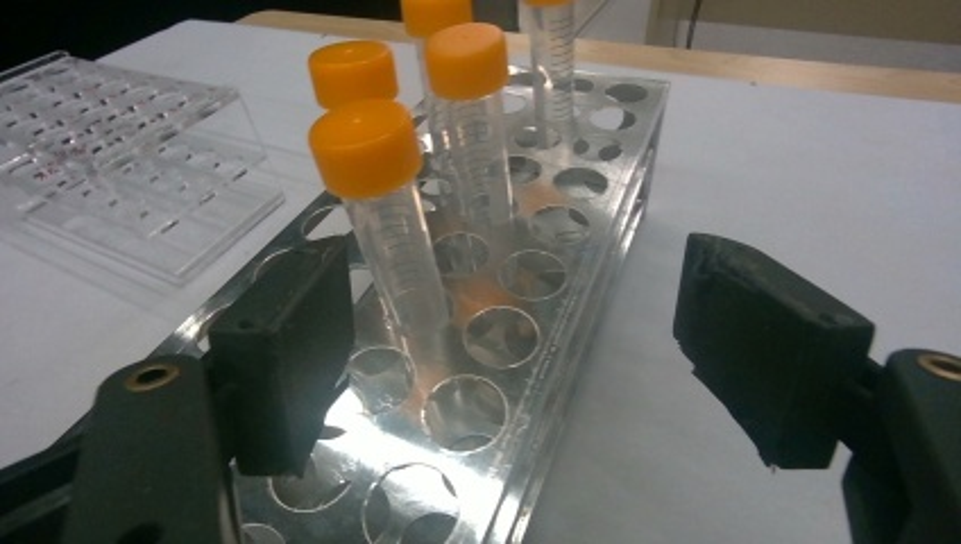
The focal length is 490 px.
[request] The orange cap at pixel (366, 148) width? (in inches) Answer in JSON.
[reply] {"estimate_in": 0.8}
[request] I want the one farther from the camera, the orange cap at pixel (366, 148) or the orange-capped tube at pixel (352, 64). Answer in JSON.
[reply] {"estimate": "orange-capped tube"}
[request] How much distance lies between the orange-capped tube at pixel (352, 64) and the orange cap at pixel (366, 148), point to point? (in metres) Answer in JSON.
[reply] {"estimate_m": 0.035}
